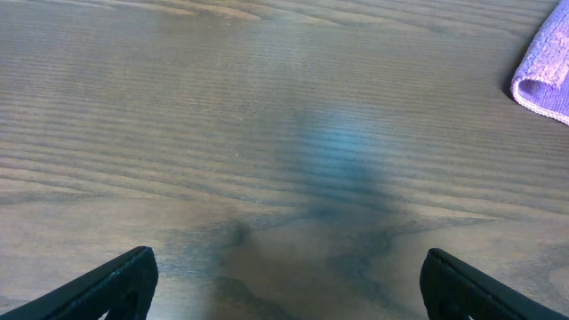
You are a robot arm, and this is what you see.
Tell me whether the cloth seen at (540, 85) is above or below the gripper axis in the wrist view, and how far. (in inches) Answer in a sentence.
From the hand camera's perspective, the cloth is offset from the gripper centerline by 0.9 inches up.
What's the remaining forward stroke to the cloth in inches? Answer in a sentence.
Along the gripper's pointing direction, the cloth lies ahead of the fingertips by 6.9 inches.
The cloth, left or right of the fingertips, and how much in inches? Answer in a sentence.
The side-to-side move that centers the gripper on the cloth is 8.4 inches to the right.
